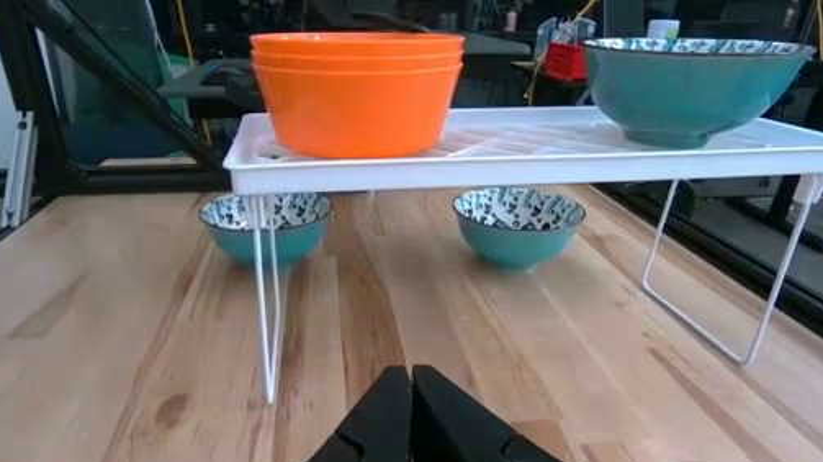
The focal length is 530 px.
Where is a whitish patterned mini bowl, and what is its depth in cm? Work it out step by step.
Location: (496, 228)
Opposite edges: (460, 228), (576, 228)
Apparent size = 576 - 460 = 116 px
Real size ≈ 9.9 cm
Depth = focal length * real size / apparent size = 530 * 9.9 / 116 = 45.2 cm
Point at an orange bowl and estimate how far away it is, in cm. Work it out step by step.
Location: (344, 113)
Opposite edges: (269, 110), (447, 110)
Apparent size = 447 - 269 = 178 px
Real size ≈ 10.1 cm
Depth = focal length * real size / apparent size = 530 * 10.1 / 178 = 30.1 cm
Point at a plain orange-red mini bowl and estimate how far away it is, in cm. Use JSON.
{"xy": [290, 63], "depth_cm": 27.1}
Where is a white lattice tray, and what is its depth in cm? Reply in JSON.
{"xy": [534, 141], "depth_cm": 34.1}
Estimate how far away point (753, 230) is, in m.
3.02
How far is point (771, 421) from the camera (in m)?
0.32
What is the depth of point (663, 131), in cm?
30.1
